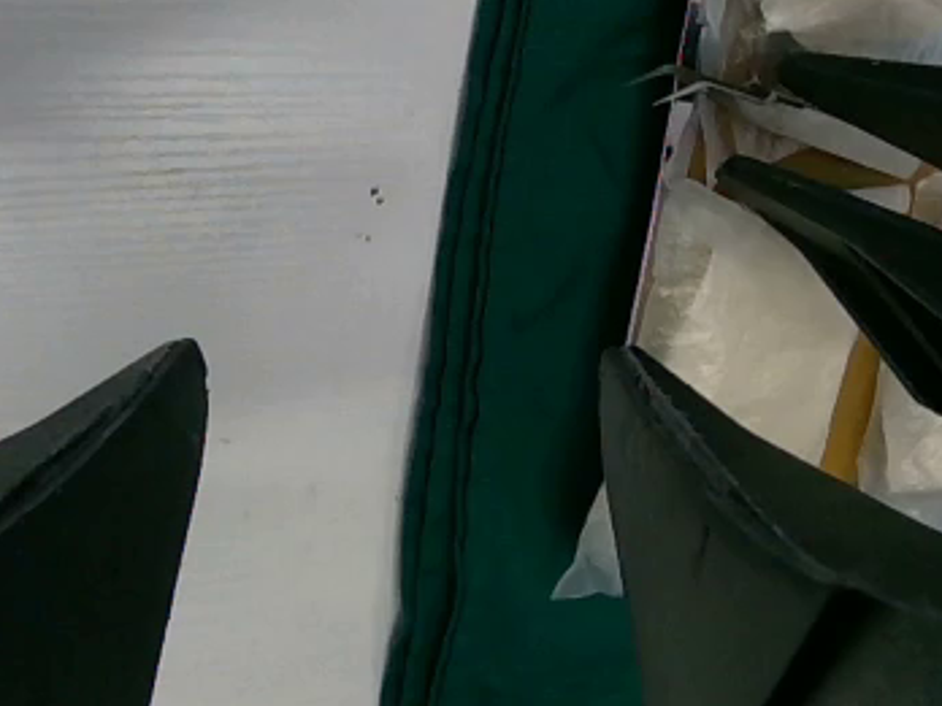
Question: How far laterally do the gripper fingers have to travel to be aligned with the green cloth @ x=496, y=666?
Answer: 0.021 m to the right

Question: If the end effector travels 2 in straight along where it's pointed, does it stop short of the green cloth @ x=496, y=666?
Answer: no

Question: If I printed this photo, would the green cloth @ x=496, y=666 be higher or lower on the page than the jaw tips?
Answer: lower

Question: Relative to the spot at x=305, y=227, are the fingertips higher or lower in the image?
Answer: lower

